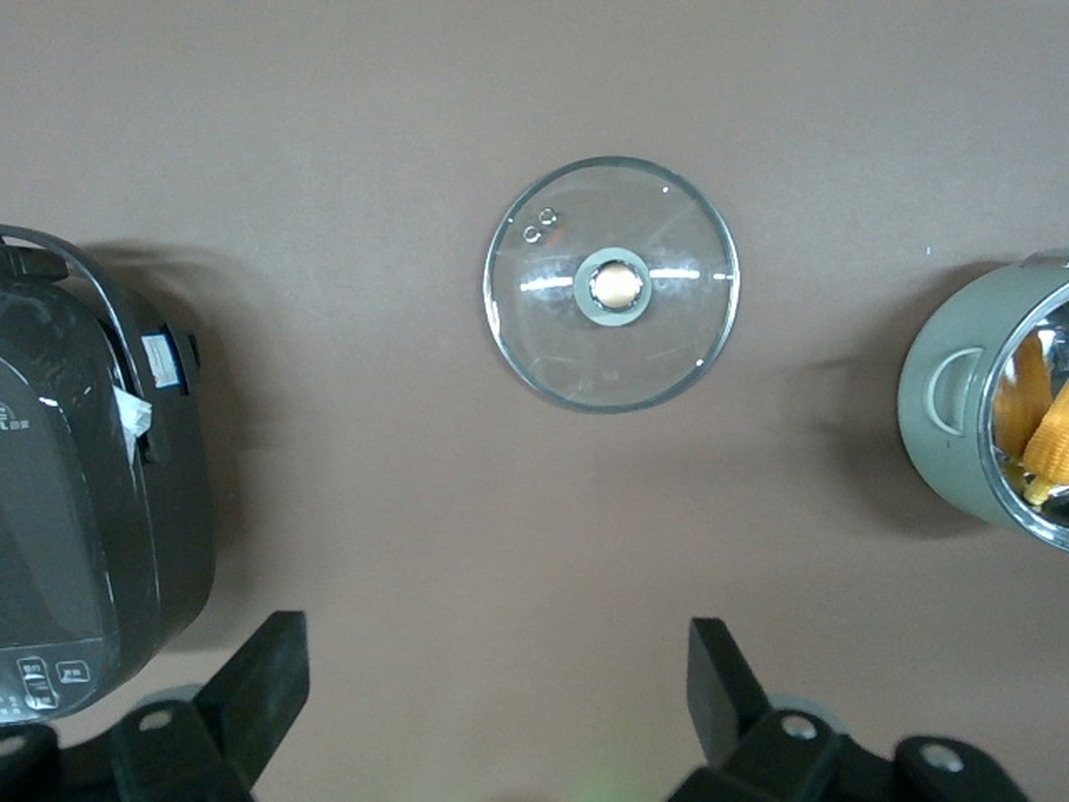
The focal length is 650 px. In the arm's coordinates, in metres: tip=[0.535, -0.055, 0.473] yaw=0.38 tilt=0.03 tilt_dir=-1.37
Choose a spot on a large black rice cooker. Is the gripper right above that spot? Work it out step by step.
Large black rice cooker: pixel (86, 483)
Going straight down, the gripper lands at: (532, 413)
Gap right in the image: about -0.315 m
Gap up in the image: about -0.021 m
Image right, in the arm's axes = (cos(yaw), sin(yaw)) = (cos(0.38), sin(0.38)) = (0.929, 0.371)
Image up, in the arm's axes = (-sin(yaw), cos(yaw)) = (-0.371, 0.929)
Move = gap right * image right + gap up * image up = -0.315 * (0.929, 0.371) + (-0.021) * (-0.371, 0.929) = (-0.285, -0.136) m
Goal = tip + move = (0.535, -0.055) + (-0.285, -0.136) = (0.250, -0.191) m
Distance to move = sqrt((-0.285)^2 + (-0.136)^2) = 0.316 m
Lined up (within 0.02 m)? 0.316 >= 0.02, so no
